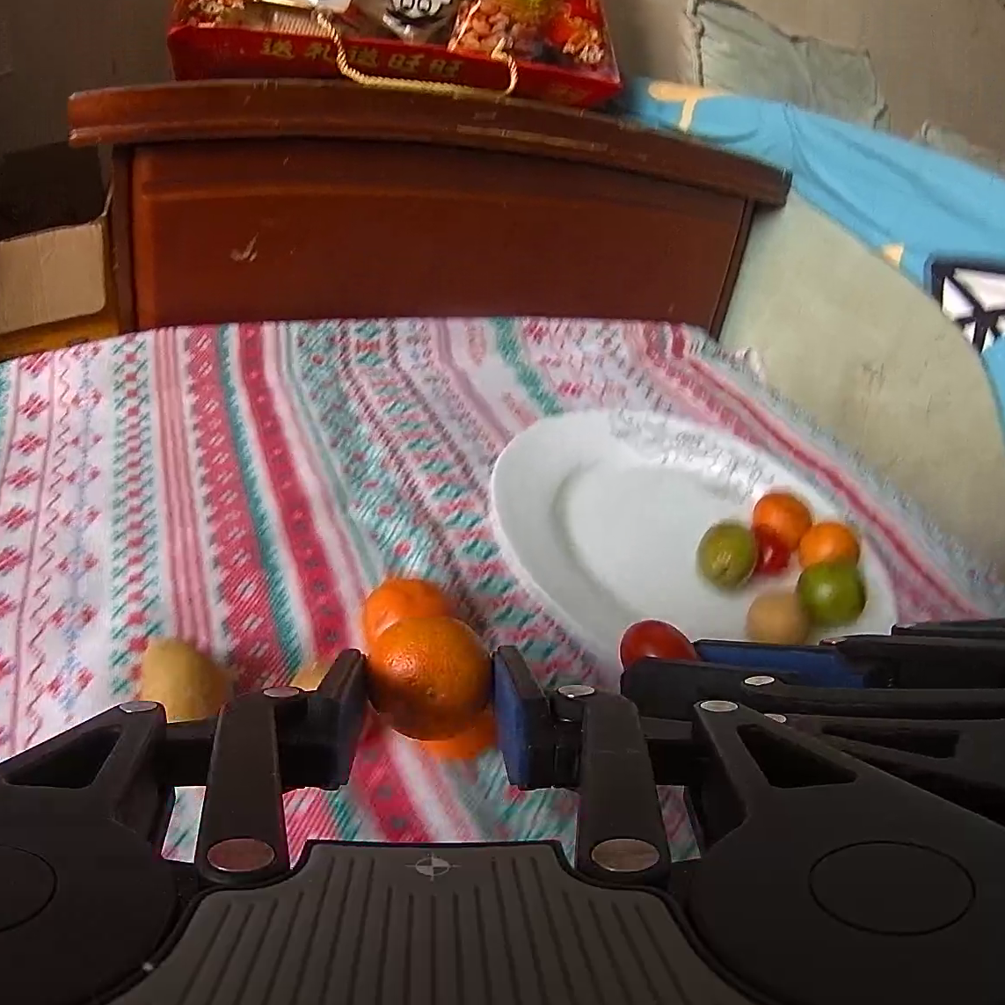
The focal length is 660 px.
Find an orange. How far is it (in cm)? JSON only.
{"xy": [431, 670], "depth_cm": 14.4}
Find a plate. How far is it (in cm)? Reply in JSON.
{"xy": [607, 504], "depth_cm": 30.3}
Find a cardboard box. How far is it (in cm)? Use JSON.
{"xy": [35, 286], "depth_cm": 39.8}
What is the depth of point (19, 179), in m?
0.552
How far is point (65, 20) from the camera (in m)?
0.468
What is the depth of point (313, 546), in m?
0.257
